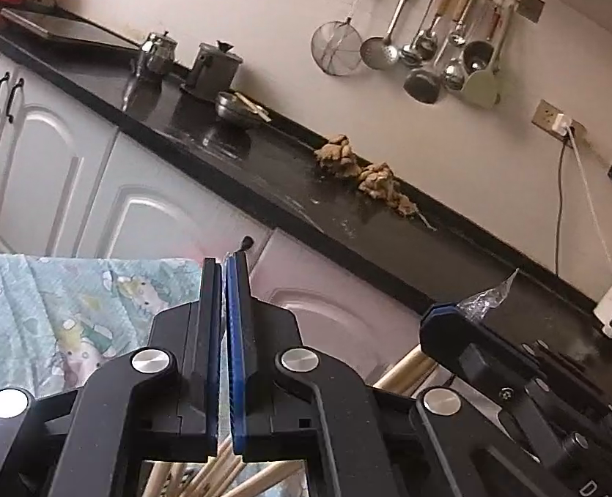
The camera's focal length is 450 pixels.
- the spot at <334, 211> camera range: 88 cm
- point-to-point distance the spot at <28, 284>–the spot at <138, 406>: 57 cm
- sensor-to-spot at <450, 187> distance: 123 cm
- the spot at <28, 284> z-depth: 53 cm
- true distance the spot at <22, 247> to the spot at <195, 100>: 63 cm
